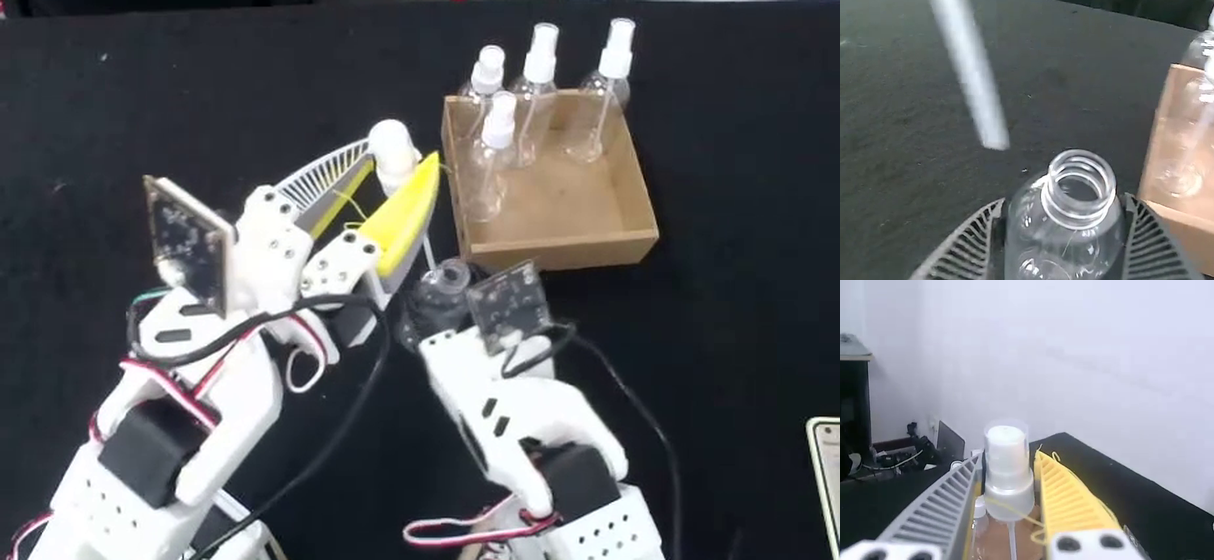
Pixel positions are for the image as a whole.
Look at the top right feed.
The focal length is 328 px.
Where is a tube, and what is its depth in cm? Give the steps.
Location: (970, 66)
Opposite edges: (954, 67), (987, 56)
Apparent size = √((987 − 954)² + (67 − 56)²) = 35 px
Physical size ≈ 3.5 cm
Depth = focal length × physical size ÷ apparent size = 328 × 3.5 ÷ 35 = 32.8 cm
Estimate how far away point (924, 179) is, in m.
0.249
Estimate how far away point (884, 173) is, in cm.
25.1
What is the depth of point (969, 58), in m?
0.334
